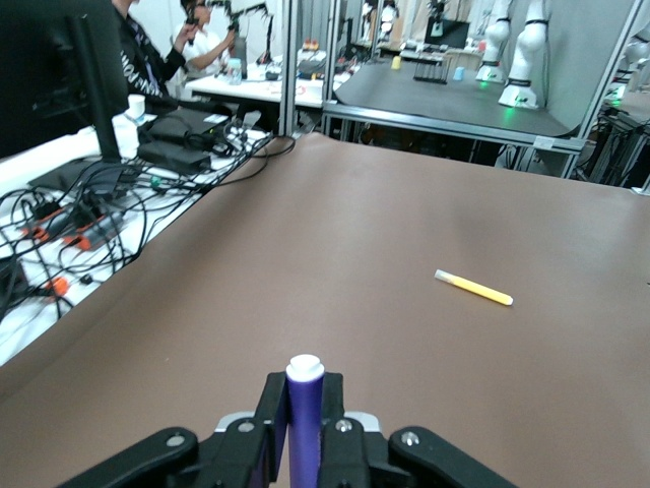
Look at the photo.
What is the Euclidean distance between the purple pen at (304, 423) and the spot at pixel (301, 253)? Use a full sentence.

Measured point to point, the purple pen at (304, 423) and the spot at pixel (301, 253) are 54.4 centimeters apart.

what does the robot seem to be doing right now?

picking up or moving a marker

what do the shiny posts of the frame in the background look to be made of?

metal, probably aluminum

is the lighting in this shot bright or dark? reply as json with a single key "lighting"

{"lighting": "bright"}

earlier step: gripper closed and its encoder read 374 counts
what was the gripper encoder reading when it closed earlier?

374 counts

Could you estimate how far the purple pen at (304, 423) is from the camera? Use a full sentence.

The distance between the camera and the purple pen at (304, 423) comes out to 14.7 centimeters.

